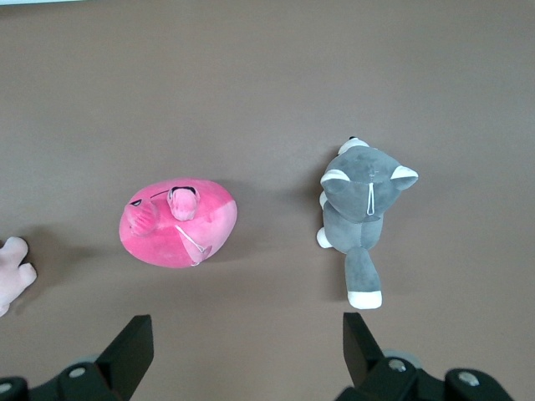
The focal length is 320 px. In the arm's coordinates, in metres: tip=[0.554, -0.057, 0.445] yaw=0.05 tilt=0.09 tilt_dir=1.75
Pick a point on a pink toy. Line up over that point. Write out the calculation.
Pink toy: at (177, 221)
Going straight down, the gripper lands at: (264, 228)
Gap right in the image ≈ -0.120 m
Gap up in the image ≈ 0.026 m
Image right, in the arm's axes = (cos(yaw), sin(yaw)) = (cos(0.05), sin(0.05)) = (0.999, 0.050)
Image up, in the arm's axes = (-sin(yaw), cos(yaw)) = (-0.050, 0.999)
Move = gap right · image right + gap up · image up = -0.120 · (0.999, 0.050) + 0.026 · (-0.050, 0.999) = (-0.121, 0.020) m
New position = tip + move = (0.554, -0.057) + (-0.121, 0.020) = (0.433, -0.037) m
Length of the move = √((-0.121)² + 0.020²) = 0.123 m
Lined up before moving (within 0.02 m)? 0.123 ≥ 0.02, so no
